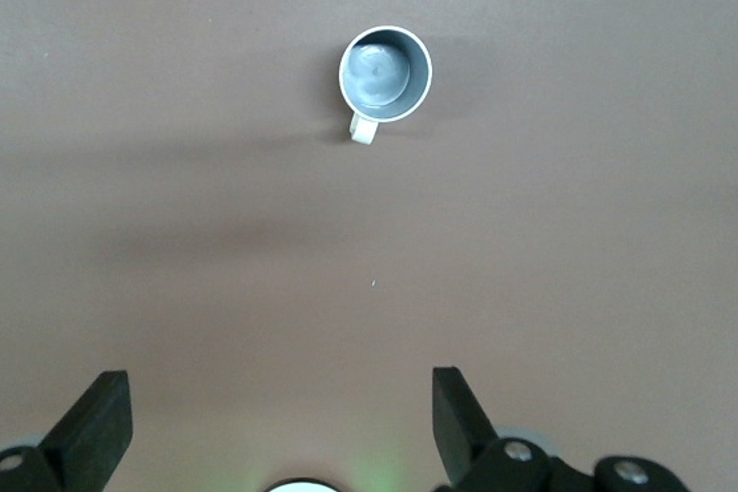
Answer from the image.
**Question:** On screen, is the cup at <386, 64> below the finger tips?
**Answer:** No.

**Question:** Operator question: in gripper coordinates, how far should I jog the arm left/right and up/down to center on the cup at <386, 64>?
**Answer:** The sideways and vertical offset from the gripper's axis to the cup at <386, 64> is 8.7 centimeters right and 14.6 centimeters up.

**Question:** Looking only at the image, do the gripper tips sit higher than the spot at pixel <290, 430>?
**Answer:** Yes.

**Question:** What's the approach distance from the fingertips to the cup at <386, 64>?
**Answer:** It's 39.6 centimeters.

